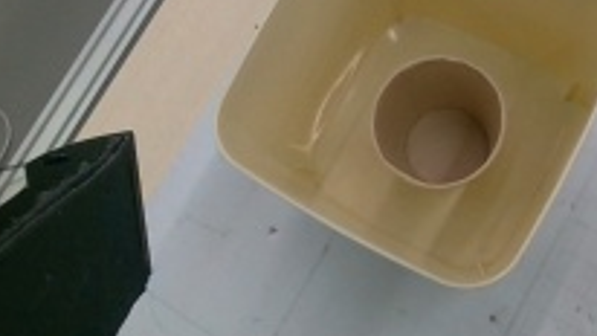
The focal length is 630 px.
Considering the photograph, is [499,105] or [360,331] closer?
[499,105]

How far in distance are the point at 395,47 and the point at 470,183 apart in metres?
0.108

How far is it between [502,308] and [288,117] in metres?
0.178

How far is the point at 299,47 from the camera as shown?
1.176ft

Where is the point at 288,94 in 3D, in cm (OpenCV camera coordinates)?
(-0.5, -4.4, 37.8)

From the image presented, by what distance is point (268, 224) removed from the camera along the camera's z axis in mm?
434

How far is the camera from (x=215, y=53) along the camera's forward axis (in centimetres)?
47.9

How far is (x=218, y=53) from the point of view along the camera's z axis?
1.568ft

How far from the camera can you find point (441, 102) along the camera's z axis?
394 mm

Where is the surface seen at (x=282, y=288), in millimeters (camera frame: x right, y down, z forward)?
(-9, 78, 423)

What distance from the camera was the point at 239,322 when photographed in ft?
1.402

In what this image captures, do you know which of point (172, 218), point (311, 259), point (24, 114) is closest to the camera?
point (311, 259)

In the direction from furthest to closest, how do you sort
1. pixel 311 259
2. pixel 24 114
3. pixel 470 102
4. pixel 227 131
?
pixel 24 114, pixel 311 259, pixel 470 102, pixel 227 131

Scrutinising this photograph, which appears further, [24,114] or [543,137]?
[24,114]

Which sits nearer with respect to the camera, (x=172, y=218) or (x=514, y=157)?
(x=514, y=157)

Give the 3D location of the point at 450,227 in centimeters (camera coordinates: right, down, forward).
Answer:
(9.8, 3.8, 39.7)

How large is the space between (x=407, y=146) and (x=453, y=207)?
0.050 metres

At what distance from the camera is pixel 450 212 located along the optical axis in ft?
1.309

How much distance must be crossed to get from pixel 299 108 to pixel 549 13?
0.165 m

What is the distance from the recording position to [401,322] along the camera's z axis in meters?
0.397

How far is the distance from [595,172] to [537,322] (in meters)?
0.101

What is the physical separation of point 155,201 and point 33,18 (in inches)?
39.41

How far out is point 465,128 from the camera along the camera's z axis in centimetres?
40.3
